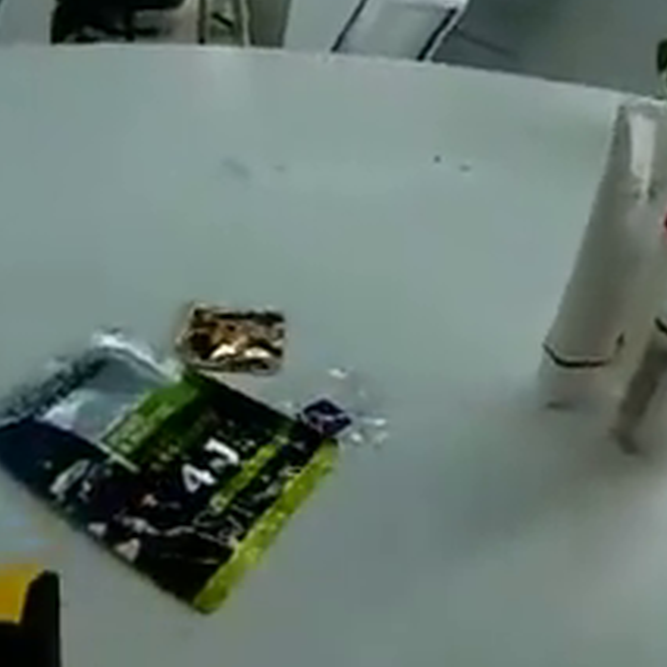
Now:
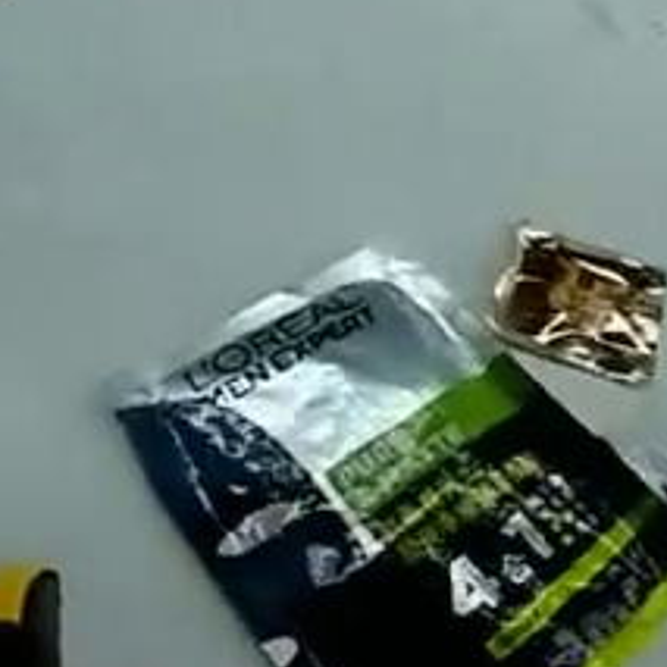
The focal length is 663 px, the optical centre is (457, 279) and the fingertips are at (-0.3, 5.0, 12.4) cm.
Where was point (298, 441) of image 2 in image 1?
[81, 428]
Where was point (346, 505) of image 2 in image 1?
[116, 453]
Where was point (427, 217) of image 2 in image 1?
[128, 307]
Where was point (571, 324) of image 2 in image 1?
[227, 349]
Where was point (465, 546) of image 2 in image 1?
[187, 459]
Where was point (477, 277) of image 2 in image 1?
[166, 335]
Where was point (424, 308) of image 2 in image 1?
[136, 355]
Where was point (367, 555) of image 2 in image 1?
[134, 473]
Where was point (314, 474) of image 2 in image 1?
[95, 442]
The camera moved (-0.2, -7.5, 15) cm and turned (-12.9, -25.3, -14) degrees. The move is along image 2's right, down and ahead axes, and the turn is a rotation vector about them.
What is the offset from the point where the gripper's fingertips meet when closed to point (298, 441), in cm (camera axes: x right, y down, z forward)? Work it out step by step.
Same point in image 1: (81, 428)
Lens distortion: significant, but it mostly cancels in the depth
Corrected for the turn = (81, 428) rotated by (12.9, 25.3, 14) degrees = (405, 218)
Shift in y = 218 - 441 = -223 px
Pixels from centre = 218 - 279 = -61 px
Depth = (focal length · move down - pixels from centre · move ahead) / shift = (663 · (-7.5) - (-61) · 15) / (-223) = (-4972.5 - (-915)) / (-223) = -4057.5 / (-223) = 18.2 cm
Right of the camera ≈ -4.6 cm
Down from the camera ≈ 4.6 cm
Offset = (right, down, depth) - fingertips = (-4.6, 4.6, 18.2) - (-0.3, 5.0, 12.4) = (-4.3, -0.4, 5.8) cm
Would the fingertips close on that exact spot? no
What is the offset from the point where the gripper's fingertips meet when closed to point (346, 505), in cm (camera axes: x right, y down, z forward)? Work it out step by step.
Same point in image 1: (116, 453)
Lens distortion: significant, but it mostly cancels in the depth
Corrected for the turn = (116, 453) rotated by (12.9, 25.3, 14) degrees = (427, 246)
Shift in y = 246 - 505 = -259 px
Pixels from centre = 246 - 279 = -33 px
Depth = (focal length · move down - pixels from centre · move ahead) / shift = (663 · (-7.5) - (-33) · 15) / (-259) = (-4972.5 - (-495)) / (-259) = -4477.5 / (-259) = 17.3 cm
Right of the camera ≈ -3.1 cm
Down from the camera ≈ 6.2 cm
Offset = (right, down, depth) - fingertips = (-3.1, 6.2, 17.3) - (-0.3, 5.0, 12.4) = (-2.8, 1.2, 4.9) cm
Would the fingertips close on that exact spot? no
